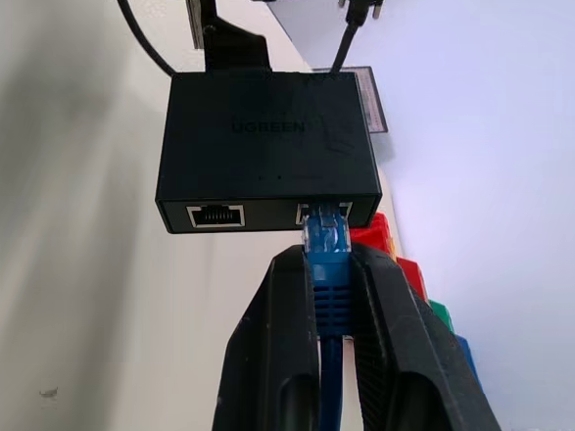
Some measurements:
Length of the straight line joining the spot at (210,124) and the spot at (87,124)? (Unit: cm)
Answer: Approximately 14.4 centimetres.
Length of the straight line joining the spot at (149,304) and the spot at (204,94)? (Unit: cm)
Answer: Approximately 13.9 centimetres.
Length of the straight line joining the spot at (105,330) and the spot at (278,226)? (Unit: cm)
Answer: Approximately 12.4 centimetres.
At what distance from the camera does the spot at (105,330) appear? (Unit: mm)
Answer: Approximately 186 millimetres.
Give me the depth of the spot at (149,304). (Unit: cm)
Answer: Approximately 21.6 centimetres.
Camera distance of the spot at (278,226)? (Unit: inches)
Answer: Approximately 4.5 inches.
